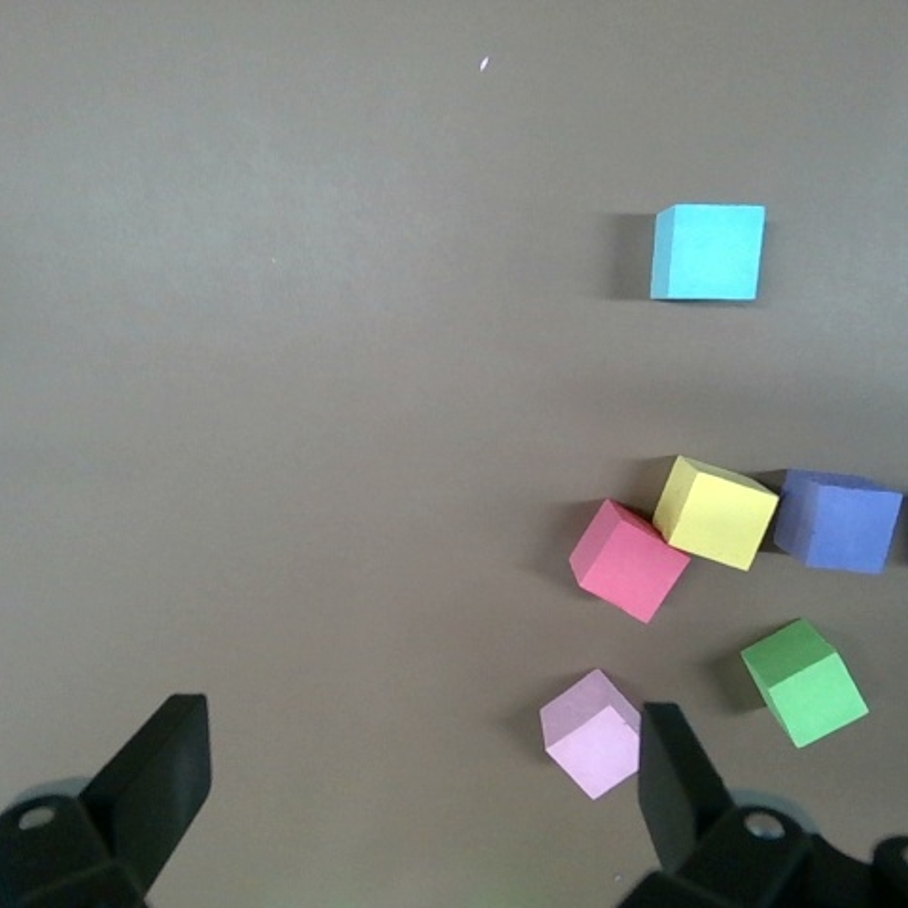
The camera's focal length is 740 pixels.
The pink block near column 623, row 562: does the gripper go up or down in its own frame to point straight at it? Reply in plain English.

Go down.

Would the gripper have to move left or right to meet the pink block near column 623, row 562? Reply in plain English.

Pretty sure it's right.

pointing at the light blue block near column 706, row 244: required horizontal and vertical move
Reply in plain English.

Move 0.166 metres right and 0.178 metres up.

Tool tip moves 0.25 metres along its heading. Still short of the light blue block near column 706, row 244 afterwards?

Yes.

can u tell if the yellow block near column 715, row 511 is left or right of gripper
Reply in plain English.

Easy: right.

